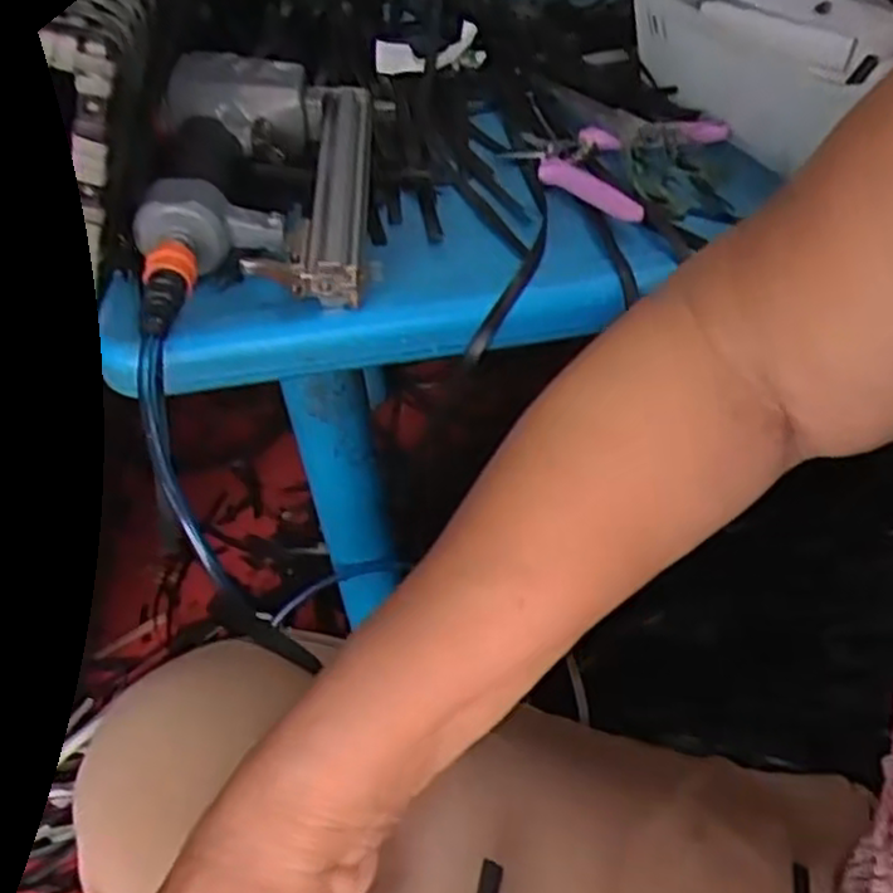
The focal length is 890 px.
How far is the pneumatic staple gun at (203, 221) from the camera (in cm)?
55.5
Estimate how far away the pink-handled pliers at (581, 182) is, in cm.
60.4
